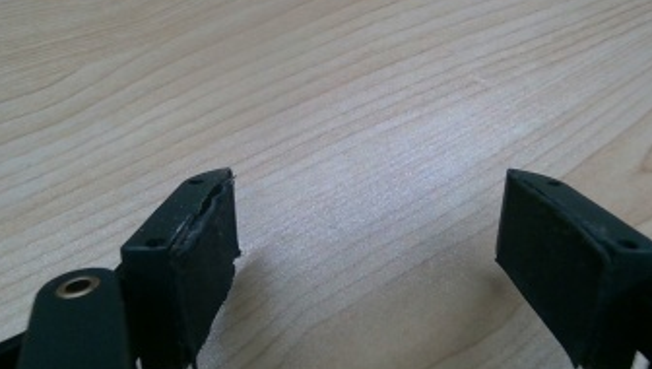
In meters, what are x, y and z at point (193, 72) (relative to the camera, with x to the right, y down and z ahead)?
(-0.047, -0.039, 0.147)

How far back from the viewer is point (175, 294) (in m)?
0.066

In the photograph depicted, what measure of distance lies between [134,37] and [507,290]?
6.01 inches

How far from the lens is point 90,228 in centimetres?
11.7

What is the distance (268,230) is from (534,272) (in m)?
0.066

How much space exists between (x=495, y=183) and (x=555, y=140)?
0.088 feet

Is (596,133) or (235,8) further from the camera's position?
(235,8)

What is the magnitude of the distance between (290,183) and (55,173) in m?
0.071

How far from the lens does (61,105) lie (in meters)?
0.140

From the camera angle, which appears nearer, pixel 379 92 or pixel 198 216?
pixel 198 216

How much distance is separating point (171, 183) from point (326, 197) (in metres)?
0.046

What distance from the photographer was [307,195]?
0.121 m

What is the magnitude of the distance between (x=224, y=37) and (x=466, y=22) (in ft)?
0.303

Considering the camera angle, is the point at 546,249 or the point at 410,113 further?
the point at 410,113

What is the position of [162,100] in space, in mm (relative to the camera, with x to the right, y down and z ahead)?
(-55, -28, 141)

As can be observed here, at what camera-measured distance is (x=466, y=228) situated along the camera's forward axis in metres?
0.115

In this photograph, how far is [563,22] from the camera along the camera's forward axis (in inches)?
6.22

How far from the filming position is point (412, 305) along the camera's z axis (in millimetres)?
105

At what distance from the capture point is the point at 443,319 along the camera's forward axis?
10.3 cm

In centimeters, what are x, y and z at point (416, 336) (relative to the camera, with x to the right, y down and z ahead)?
(2.1, 3.6, 10.1)

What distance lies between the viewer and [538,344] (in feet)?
0.327

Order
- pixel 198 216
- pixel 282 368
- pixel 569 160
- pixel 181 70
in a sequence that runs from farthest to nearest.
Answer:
pixel 181 70, pixel 569 160, pixel 282 368, pixel 198 216

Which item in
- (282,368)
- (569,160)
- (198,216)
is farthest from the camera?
(569,160)
